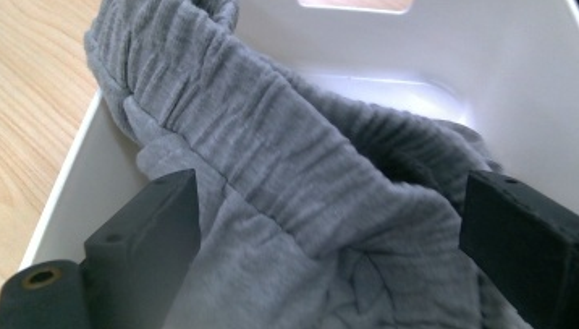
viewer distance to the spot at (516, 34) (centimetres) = 20
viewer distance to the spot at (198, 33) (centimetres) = 11
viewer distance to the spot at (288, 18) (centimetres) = 23
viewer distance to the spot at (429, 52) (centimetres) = 24
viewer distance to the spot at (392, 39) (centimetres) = 24
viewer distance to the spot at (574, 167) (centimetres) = 16
